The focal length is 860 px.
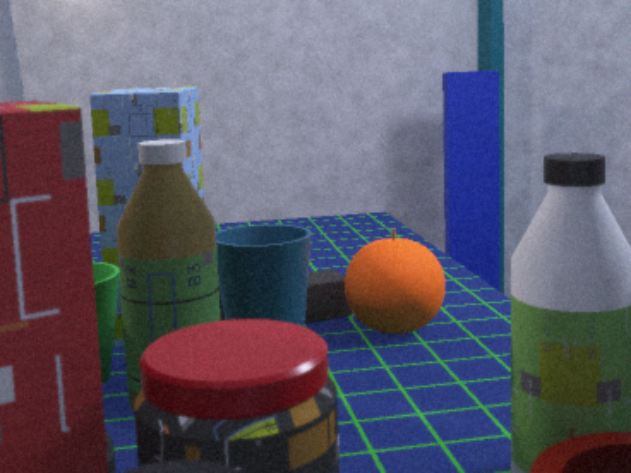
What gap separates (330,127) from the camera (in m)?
2.813

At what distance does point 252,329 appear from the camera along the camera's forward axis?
14.49 inches

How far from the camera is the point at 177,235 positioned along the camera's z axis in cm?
54.7

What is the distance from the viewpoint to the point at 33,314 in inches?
12.44

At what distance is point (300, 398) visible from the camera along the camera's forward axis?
1.066ft

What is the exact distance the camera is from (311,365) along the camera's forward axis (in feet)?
1.079

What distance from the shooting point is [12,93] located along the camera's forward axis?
400mm

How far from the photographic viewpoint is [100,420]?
33.7 centimetres
